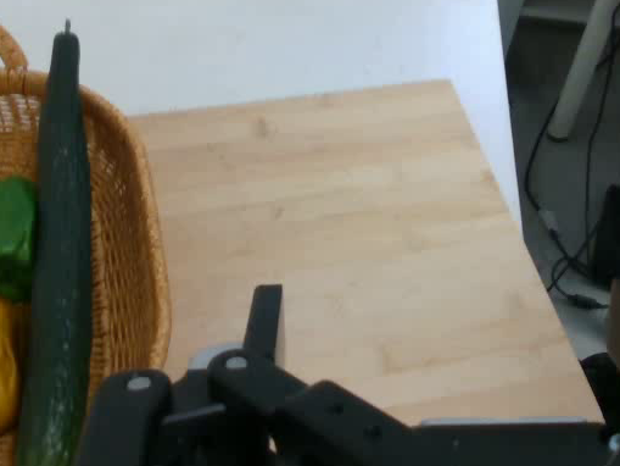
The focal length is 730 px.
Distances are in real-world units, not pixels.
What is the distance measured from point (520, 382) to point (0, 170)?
44.0 centimetres

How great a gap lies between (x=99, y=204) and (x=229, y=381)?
19.20 inches

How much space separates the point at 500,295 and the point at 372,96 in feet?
0.763

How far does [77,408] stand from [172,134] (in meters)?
0.270

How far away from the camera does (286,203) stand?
0.608 m

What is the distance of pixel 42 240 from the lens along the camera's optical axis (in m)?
0.507

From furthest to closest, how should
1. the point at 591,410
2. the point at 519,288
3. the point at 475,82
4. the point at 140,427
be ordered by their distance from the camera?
1. the point at 475,82
2. the point at 519,288
3. the point at 591,410
4. the point at 140,427

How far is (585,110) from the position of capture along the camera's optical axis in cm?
138.9

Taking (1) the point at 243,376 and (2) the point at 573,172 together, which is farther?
(2) the point at 573,172

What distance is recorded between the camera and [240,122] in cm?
66.2

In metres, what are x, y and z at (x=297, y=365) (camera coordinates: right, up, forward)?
(-0.009, -0.093, 0.521)

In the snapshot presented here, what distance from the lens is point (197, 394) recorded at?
139 mm

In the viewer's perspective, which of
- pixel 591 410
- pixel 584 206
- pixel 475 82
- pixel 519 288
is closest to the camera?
pixel 591 410

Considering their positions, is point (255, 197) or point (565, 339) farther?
point (255, 197)

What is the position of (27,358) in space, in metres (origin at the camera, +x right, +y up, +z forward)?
(-0.180, -0.080, 0.480)

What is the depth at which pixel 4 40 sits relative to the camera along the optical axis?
57.9cm

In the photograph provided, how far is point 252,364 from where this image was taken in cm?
13.9

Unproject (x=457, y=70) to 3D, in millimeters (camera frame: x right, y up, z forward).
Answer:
(147, 162, 729)

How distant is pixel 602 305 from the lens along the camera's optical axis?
3.637 ft

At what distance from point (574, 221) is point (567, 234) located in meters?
0.033

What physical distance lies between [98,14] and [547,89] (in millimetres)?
965

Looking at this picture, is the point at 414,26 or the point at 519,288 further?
the point at 414,26

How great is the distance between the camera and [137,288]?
1.764 feet
